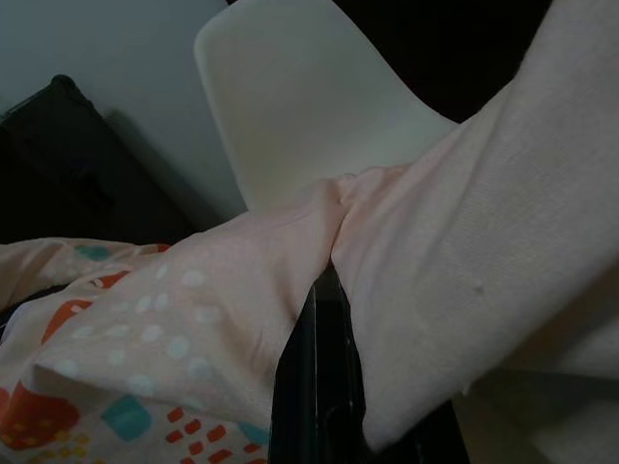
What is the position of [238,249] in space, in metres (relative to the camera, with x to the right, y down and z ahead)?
(-0.020, 0.005, 0.117)

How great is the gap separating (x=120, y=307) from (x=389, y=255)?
9.6cm

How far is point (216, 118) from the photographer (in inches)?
28.25

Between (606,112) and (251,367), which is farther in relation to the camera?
(251,367)

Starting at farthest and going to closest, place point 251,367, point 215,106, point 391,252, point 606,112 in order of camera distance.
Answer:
point 215,106 → point 251,367 → point 391,252 → point 606,112

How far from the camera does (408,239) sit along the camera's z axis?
0.067m

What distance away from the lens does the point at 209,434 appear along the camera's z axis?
13.6 cm

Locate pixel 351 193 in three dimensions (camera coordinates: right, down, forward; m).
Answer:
(0.013, -0.011, 0.122)

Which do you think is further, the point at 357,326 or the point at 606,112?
the point at 357,326

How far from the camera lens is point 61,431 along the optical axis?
138 mm

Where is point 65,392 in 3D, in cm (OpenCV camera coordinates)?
(-7.7, 5.0, 12.9)

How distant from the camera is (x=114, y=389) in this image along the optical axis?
4.32 inches

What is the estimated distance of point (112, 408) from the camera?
136 millimetres

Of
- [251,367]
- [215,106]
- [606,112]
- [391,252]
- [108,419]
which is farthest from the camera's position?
[215,106]

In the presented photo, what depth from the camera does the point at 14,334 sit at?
16.3 cm

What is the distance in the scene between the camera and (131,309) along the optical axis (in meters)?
0.126

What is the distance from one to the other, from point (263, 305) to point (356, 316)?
3.7 centimetres

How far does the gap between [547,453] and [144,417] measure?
116mm

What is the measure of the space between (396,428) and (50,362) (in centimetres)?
10.6

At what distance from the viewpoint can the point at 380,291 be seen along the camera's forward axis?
0.072 meters

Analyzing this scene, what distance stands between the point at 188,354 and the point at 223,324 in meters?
0.011

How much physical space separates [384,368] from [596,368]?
0.105 ft
